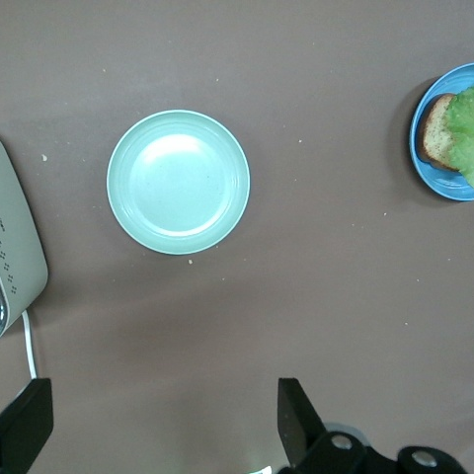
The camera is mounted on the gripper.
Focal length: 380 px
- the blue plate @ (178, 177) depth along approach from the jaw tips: 0.392 metres
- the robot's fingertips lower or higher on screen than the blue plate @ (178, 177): lower
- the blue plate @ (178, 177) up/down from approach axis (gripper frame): up 0.119 metres
